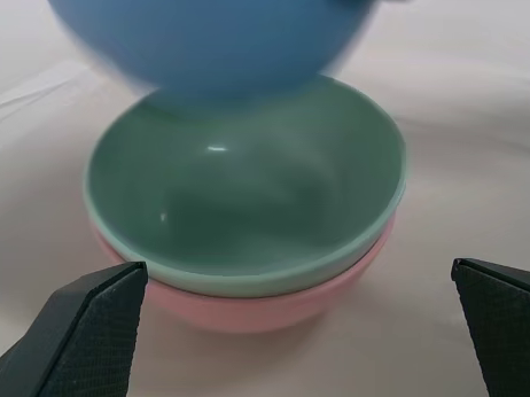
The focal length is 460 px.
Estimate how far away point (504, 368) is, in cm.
8.2
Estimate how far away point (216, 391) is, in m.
0.186
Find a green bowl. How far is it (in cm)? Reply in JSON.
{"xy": [263, 200], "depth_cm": 25.2}
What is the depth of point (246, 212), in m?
0.247
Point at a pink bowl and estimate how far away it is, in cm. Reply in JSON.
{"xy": [225, 314], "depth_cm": 17.1}
